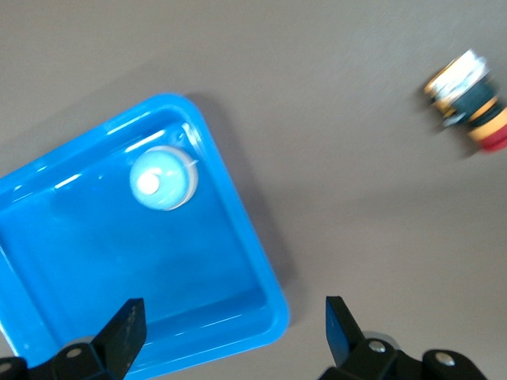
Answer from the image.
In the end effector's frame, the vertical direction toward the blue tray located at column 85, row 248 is down.
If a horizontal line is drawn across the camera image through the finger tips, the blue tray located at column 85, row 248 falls above it.
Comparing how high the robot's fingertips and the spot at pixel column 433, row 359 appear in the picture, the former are higher.
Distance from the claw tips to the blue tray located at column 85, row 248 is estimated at 26 cm.
